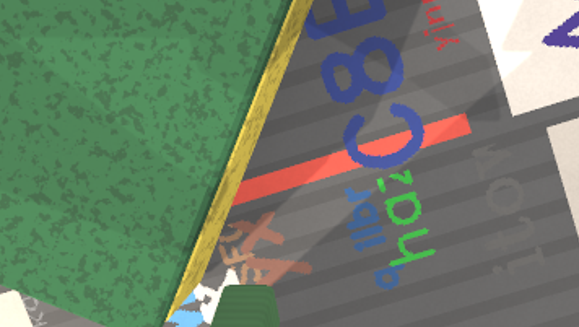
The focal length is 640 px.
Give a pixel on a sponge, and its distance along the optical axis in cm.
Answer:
[101,80], 13.8 cm

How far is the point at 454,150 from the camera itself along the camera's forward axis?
0.154 m

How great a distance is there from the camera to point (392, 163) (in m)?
0.158

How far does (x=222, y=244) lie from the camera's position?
0.568 feet

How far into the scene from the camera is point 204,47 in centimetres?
13.2
